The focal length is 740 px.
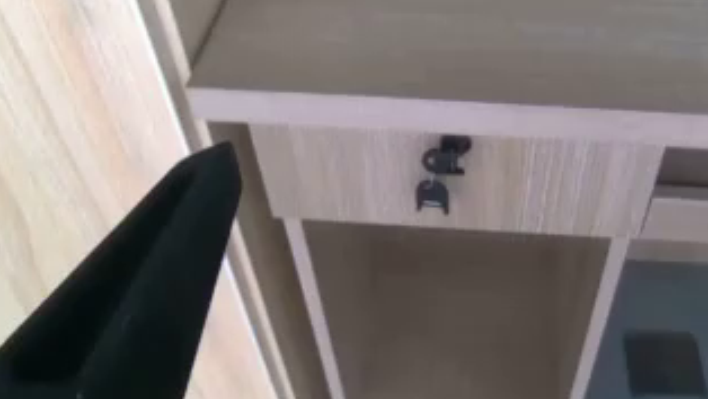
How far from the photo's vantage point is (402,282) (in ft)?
3.51

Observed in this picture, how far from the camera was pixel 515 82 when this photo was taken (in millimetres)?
464

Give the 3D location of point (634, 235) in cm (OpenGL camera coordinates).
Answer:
(21.5, -2.9, -54.3)

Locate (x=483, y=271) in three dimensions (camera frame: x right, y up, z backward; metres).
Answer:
(0.192, -0.108, -1.068)

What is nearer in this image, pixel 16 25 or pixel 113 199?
pixel 16 25

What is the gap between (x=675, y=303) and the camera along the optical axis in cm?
110.7

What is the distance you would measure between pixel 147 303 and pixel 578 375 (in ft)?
2.41

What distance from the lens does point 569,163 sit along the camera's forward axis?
0.49m

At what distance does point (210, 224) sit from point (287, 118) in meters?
0.38

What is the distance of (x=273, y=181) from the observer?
1.862ft

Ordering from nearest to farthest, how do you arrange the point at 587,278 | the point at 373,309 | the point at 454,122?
the point at 454,122, the point at 587,278, the point at 373,309

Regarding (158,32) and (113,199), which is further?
(113,199)

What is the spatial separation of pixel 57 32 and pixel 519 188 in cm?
31.6

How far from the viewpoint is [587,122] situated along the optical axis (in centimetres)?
44.8

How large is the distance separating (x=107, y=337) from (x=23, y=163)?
553 mm

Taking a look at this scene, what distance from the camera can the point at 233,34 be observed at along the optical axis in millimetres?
521

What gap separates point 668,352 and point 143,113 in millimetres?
863

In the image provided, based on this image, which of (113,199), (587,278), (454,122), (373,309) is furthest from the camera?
(373,309)

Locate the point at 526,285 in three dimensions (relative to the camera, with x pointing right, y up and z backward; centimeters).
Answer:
(25.1, -12.6, -104.7)

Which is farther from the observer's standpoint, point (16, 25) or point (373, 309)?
point (373, 309)

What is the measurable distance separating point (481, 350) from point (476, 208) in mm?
499

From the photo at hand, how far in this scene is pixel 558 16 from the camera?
1.653ft

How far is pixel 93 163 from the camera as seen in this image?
57.9 cm
